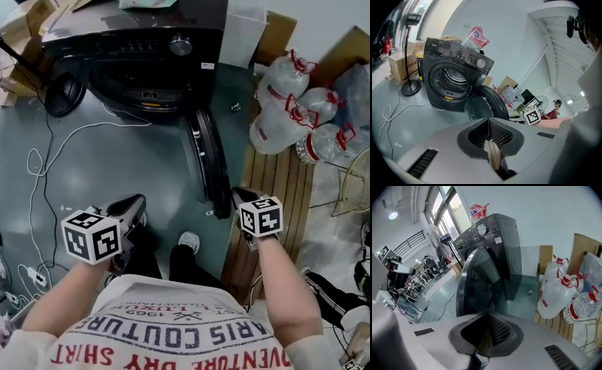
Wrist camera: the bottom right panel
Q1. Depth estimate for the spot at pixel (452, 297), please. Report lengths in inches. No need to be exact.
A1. 48 in

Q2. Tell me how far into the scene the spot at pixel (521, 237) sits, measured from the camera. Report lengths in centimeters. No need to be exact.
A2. 73 cm

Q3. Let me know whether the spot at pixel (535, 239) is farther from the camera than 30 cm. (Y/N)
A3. Y

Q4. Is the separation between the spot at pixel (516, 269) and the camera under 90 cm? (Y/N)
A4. Y

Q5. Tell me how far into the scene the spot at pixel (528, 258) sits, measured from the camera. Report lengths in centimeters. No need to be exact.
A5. 72 cm

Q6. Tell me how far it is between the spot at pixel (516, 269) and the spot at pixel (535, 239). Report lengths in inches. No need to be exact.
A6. 23 in

